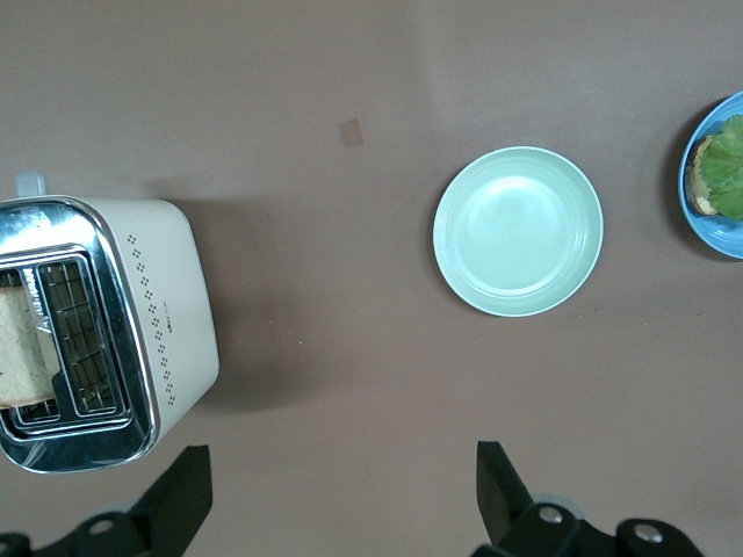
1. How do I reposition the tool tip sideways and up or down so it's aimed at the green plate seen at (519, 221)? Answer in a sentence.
Move 183 mm right and 104 mm up to align with the green plate.
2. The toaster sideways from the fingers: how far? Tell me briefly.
Close to 224 mm left.
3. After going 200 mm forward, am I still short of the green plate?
Yes
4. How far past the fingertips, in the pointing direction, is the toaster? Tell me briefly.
Still 228 mm.
